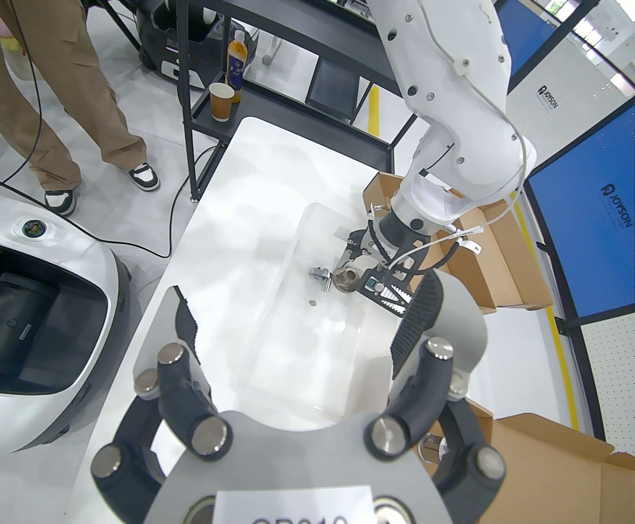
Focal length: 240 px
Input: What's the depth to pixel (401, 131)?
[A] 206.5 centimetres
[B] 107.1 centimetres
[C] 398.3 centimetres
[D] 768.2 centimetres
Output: [B]
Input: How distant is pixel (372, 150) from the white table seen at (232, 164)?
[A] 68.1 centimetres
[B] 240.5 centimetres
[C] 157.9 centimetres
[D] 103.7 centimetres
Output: [A]
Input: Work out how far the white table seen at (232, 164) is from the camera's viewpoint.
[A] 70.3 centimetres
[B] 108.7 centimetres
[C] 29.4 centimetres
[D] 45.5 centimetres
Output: [D]
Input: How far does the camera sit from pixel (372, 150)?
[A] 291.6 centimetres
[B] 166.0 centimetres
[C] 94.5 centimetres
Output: [C]
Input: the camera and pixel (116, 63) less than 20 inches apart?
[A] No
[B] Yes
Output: [A]
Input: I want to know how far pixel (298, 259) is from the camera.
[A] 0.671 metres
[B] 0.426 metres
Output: [B]
